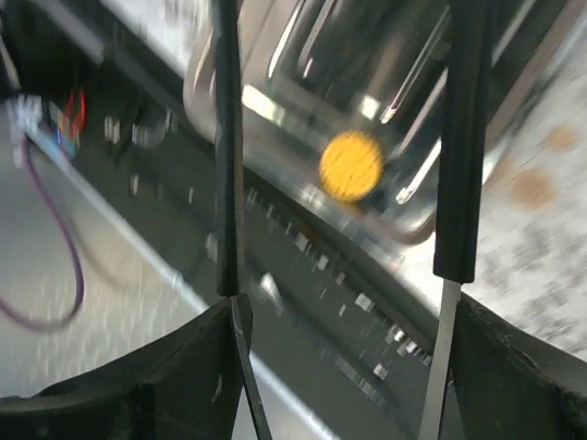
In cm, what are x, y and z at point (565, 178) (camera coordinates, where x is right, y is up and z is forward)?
(18.3, 2.9, 29.8)

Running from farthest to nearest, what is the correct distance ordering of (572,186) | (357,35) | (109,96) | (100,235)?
(100,235), (109,96), (357,35), (572,186)

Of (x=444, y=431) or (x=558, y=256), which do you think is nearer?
(x=558, y=256)

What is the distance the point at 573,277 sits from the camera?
304 millimetres

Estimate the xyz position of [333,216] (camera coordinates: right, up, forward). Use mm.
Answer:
(33, 3, 371)

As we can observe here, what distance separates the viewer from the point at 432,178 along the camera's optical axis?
0.339 m

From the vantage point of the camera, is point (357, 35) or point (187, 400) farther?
point (357, 35)

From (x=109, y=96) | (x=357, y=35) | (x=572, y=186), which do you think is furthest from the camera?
(x=109, y=96)

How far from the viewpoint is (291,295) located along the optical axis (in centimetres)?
41.1

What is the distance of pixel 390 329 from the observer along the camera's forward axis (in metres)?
0.373

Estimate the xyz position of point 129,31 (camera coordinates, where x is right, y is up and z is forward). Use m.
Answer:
(-0.146, 0.170, 0.451)

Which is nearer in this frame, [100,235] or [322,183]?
[322,183]

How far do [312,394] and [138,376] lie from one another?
1.176ft

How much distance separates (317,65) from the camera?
1.210 feet

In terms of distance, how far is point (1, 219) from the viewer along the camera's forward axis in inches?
22.64

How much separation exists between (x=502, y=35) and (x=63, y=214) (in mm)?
455

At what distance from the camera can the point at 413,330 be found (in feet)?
1.200

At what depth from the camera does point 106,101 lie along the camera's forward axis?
0.473 m

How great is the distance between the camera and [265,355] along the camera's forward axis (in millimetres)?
430

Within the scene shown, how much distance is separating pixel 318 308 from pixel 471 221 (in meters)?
0.287

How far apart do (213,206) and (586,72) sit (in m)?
0.310

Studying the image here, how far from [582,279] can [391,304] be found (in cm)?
14.1

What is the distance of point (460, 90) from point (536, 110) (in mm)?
217
